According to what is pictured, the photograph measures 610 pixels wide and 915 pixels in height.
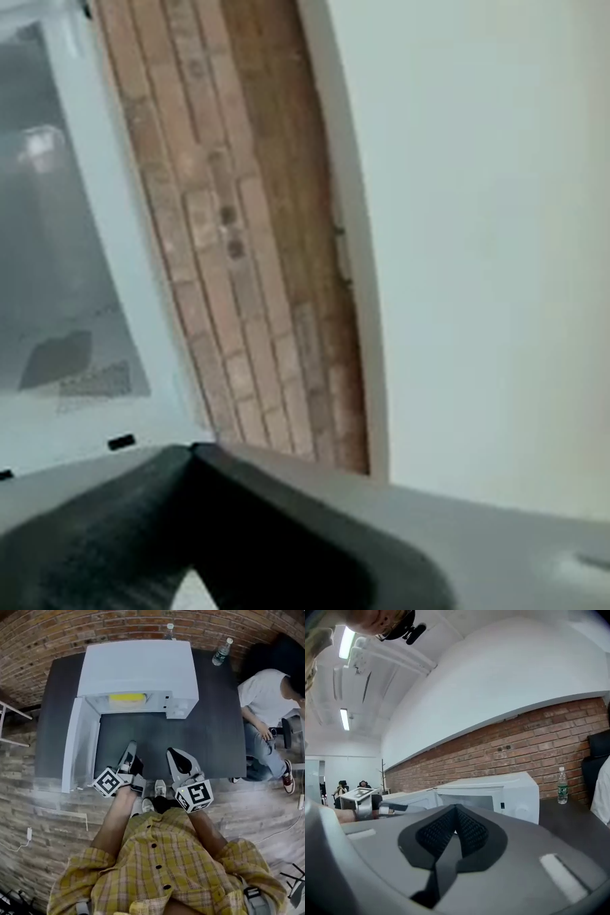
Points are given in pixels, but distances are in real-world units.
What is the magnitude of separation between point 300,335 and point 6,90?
2.523ft

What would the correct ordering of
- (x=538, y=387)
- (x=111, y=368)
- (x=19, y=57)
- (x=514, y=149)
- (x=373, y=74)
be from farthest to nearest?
(x=538, y=387) → (x=514, y=149) → (x=373, y=74) → (x=111, y=368) → (x=19, y=57)

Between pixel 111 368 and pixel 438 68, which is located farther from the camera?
pixel 438 68

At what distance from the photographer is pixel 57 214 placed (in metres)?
0.298

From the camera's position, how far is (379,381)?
0.924 m

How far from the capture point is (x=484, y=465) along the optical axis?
1.187 m

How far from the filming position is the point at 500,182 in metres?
0.869

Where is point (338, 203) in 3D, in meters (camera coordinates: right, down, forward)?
(0.075, -0.211, 0.854)

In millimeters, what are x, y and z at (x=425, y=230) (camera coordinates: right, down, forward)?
(242, -143, 818)

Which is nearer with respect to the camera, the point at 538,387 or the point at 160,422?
the point at 160,422

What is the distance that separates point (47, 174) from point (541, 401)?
136.9cm

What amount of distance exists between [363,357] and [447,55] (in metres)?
0.663

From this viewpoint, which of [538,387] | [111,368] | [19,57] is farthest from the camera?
[538,387]

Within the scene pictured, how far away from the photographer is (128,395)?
0.960 feet

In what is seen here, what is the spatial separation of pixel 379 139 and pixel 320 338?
1.489 feet

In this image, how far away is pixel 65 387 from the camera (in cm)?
29.2

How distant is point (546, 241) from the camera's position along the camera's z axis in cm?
99.6

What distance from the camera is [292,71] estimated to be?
0.734m

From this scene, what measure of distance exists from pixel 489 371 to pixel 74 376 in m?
0.999

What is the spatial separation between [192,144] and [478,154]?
588 mm

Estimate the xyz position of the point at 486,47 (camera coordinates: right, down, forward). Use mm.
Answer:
(409, -518, 757)

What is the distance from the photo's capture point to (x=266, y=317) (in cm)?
87.5

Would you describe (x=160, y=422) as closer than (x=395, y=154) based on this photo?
Yes
